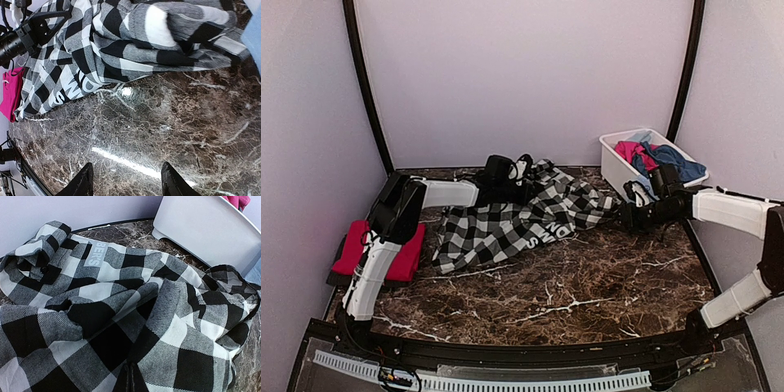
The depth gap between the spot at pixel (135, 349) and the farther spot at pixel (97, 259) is 11.3 centimeters.
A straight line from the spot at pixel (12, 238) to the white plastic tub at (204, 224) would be 36.2 centimeters long.
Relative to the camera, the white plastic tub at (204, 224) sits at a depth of 23.0 centimeters.
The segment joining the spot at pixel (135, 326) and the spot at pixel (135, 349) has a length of 7.5 centimeters.
